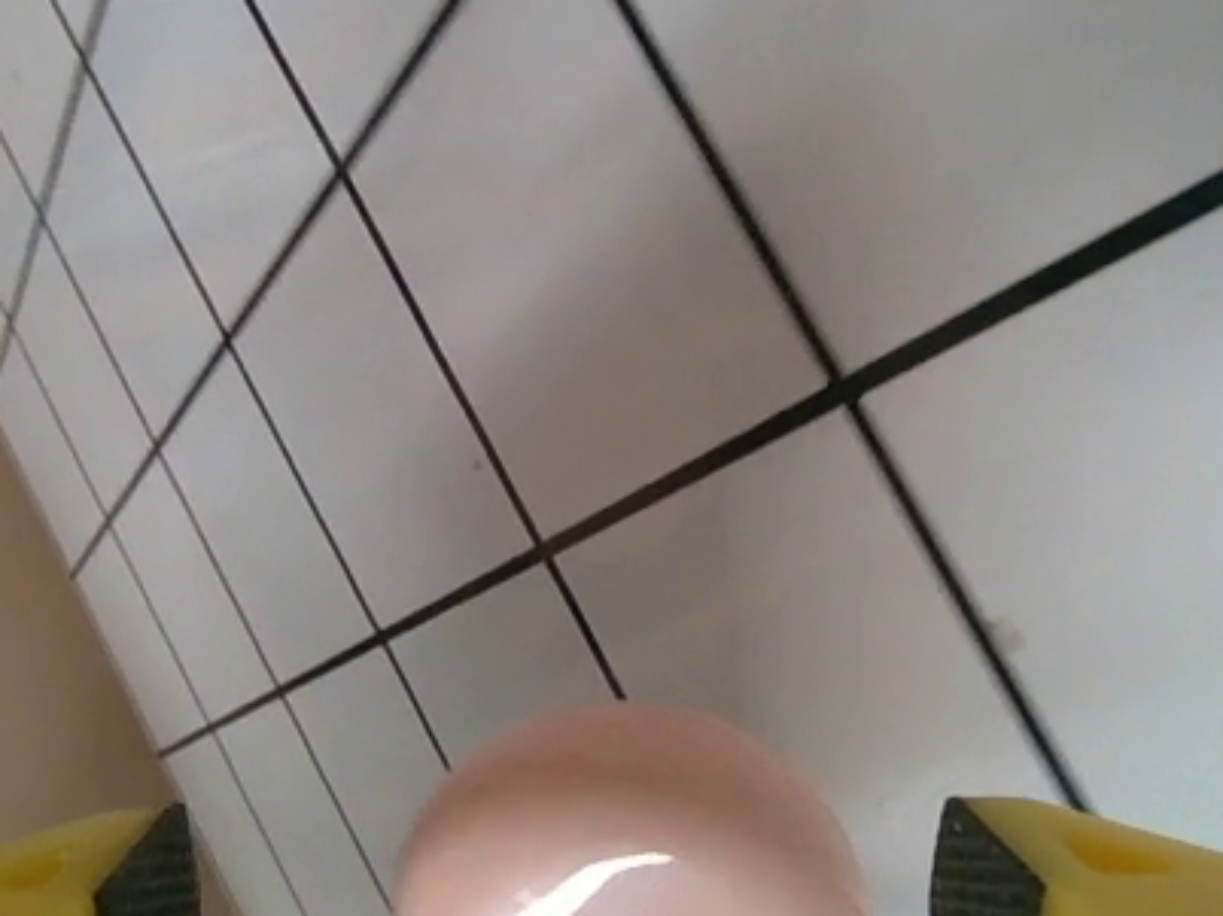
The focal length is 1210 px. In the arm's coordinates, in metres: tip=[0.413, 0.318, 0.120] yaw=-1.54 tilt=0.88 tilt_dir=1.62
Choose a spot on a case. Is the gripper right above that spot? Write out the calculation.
Case: at (628, 884)
Where the gripper would land: (1187, 438)
Gap right in the picture ≈ -0.005 m
Gap up in the picture ≈ -0.016 m
Picture right, in the arm's axes = (cos(yaw), sin(yaw)) = (cos(-1.54), sin(-1.54)) = (0.031, -1.000)
Picture up, in the arm's axes = (-sin(yaw), cos(yaw)) = (1.000, 0.031)
Move = gap right · picture right + gap up · picture up = -0.005 · (0.031, -1.000) + (-0.016) · (1.000, 0.031) = (-0.016, 0.005) m
Target = tip + move = (0.413, 0.318) + (-0.016, 0.005) = (0.397, 0.323) m
Length of the move = √((-0.016)² + 0.005²) = 0.017 m
Lined up (within 0.02 m)? 0.017 < 0.02, so yes
